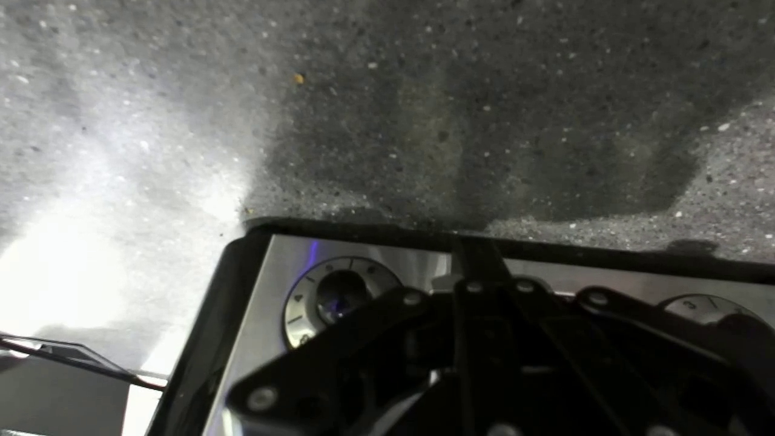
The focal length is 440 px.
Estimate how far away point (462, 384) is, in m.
0.08
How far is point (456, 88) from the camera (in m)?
0.14
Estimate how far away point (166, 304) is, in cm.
33.2
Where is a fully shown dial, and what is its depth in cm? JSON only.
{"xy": [342, 294], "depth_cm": 16.6}
